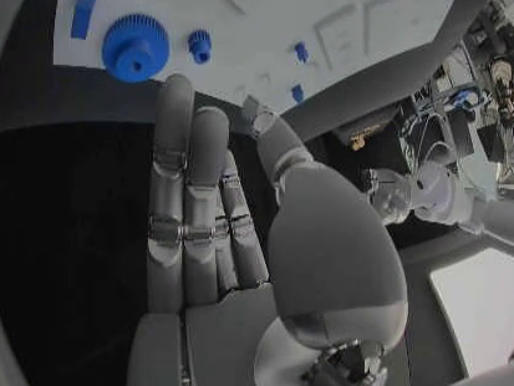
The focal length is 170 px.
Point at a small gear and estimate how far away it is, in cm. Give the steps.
Pixel: (200, 46)
Opposite edges: (199, 30), (199, 64)
Apparent span = 64 − 30 = 34 px
True span ≈ 2.6 cm
Distance from the camera = focal length × true span / apparent span = 170 × 2.6 / 34 = 13.0 cm
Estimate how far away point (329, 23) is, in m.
0.148
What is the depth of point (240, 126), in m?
0.358
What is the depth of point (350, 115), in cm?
56.2
